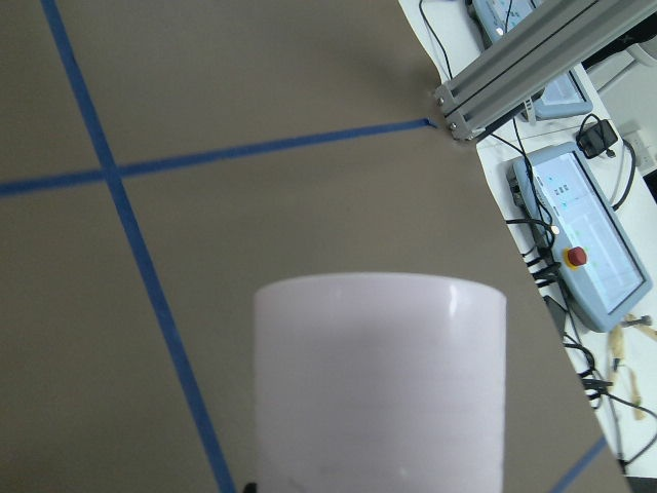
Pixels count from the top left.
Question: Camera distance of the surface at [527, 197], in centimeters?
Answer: 73.2 centimeters.

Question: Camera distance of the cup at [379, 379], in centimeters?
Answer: 10.0 centimeters.

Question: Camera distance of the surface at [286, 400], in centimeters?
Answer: 10.8 centimeters.

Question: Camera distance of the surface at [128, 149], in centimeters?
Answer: 34.5 centimeters.

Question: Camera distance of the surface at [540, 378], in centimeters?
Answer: 49.3 centimeters.

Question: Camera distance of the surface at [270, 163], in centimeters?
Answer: 40.6 centimeters.

